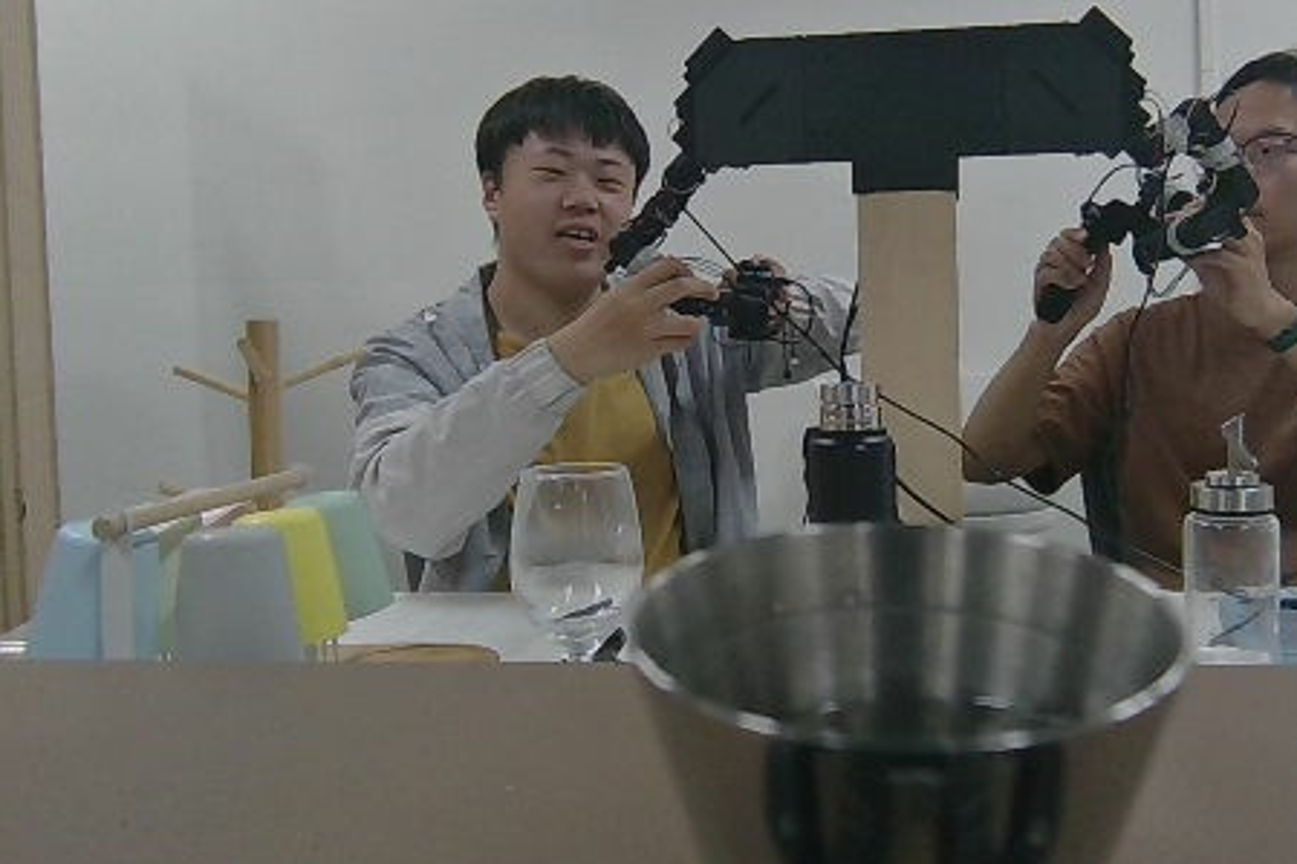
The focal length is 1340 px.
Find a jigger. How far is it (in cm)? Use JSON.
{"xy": [928, 787], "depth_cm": 15.1}
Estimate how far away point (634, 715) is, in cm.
60.3
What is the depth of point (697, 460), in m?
1.60
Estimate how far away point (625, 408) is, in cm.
155.8
